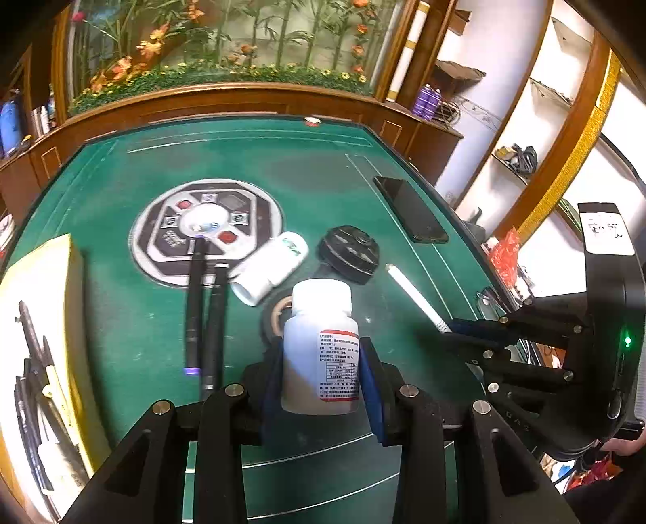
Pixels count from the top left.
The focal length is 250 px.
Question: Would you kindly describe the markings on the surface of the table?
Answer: The surface is marked with thin white lines, some of them curved.

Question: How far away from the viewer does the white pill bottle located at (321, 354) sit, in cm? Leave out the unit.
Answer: 9.5

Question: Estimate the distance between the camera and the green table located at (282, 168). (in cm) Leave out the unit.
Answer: 37.7

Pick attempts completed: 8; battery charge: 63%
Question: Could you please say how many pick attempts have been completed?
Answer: 8 pick attempts have been completed.

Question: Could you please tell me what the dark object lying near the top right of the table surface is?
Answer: It is a black smartphone.

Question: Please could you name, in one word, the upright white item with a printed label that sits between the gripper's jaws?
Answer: Bottle

